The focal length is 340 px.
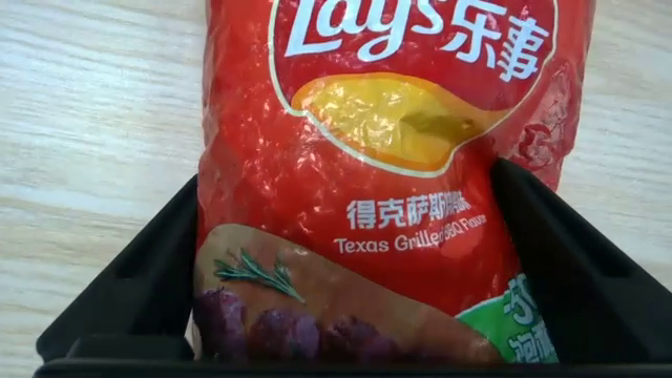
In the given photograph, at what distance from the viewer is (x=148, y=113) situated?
0.16 meters

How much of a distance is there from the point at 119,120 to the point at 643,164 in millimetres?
273

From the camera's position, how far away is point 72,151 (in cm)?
15.6

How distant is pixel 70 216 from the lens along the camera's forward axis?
0.505ft

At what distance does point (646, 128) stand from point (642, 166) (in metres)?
0.02

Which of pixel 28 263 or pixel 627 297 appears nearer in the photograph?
pixel 627 297

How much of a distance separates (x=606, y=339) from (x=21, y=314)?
0.687 feet

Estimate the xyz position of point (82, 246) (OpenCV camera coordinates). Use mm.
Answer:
(-114, 24, 154)

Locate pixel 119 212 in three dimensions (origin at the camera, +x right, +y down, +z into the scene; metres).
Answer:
(-0.099, 0.009, 0.156)

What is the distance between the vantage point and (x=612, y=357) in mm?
69

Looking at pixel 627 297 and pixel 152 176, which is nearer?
pixel 627 297

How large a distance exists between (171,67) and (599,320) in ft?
0.60

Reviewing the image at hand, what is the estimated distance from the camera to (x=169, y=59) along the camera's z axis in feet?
0.54

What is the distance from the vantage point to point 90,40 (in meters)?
0.16

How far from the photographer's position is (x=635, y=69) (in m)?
0.19

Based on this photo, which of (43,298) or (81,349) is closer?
(81,349)

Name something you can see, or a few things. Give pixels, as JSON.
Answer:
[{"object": "chips bag", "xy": [368, 156]}]

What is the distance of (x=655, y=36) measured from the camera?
7.72 inches
